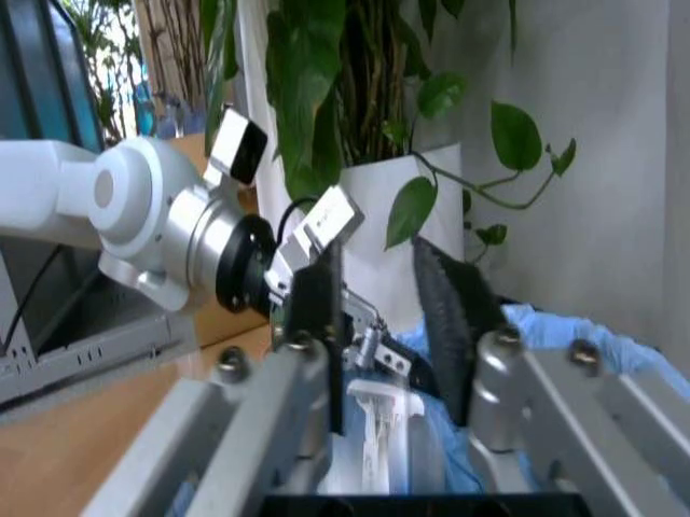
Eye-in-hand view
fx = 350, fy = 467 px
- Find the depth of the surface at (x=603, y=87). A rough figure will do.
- About 71cm
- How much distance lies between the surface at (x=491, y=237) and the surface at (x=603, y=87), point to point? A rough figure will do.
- About 32cm
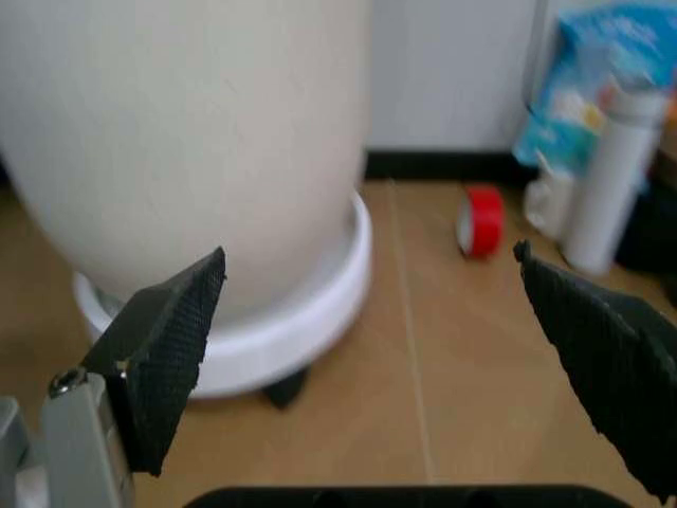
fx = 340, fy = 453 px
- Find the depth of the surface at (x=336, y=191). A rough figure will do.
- About 35cm
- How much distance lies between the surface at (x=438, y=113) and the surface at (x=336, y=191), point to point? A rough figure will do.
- About 52cm
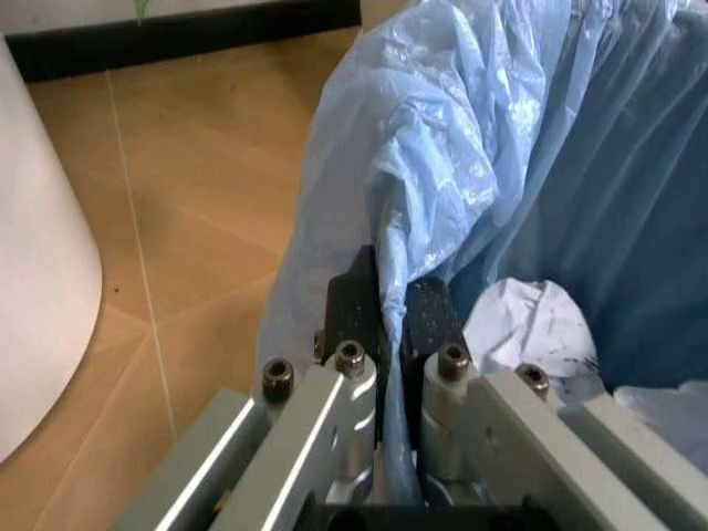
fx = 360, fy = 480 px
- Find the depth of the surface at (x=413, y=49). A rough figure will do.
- About 13cm
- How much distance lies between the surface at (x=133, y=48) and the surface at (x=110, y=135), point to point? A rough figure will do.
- About 17cm
